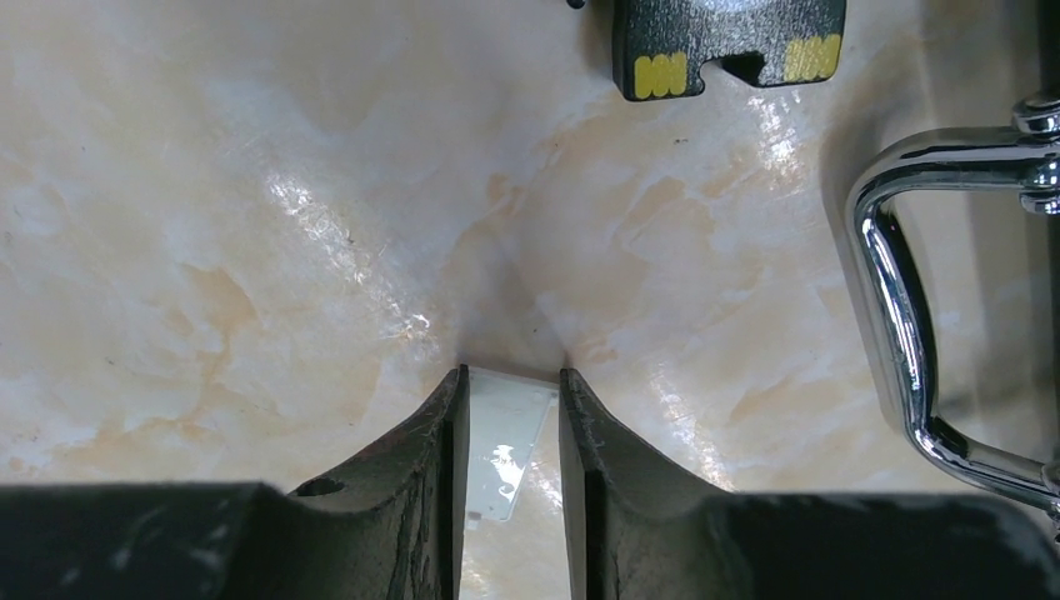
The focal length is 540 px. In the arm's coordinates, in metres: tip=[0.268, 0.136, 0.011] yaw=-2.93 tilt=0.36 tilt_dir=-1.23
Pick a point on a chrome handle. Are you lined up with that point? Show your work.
Chrome handle: at (991, 156)
Spot straight below the gripper: (516, 375)
Gap right in the picture: about 0.082 m
Gap up in the picture: about 0.069 m
Picture right, in the arm's axes = (cos(yaw), sin(yaw)) = (cos(-2.93), sin(-2.93)) = (-0.978, -0.210)
Picture up, in the arm's axes = (-sin(yaw), cos(yaw)) = (0.210, -0.978)
Move = gap right * picture right + gap up * picture up = 0.082 * (-0.978, -0.210) + 0.069 * (0.210, -0.978) = (-0.066, -0.085) m
Target = tip + move = (0.268, 0.136) + (-0.066, -0.085) = (0.202, 0.051) m
Distance to move = sqrt((-0.066)^2 + (-0.085)^2) = 0.108 m
Lined up (within 0.02 m)? 0.108 >= 0.02, so no
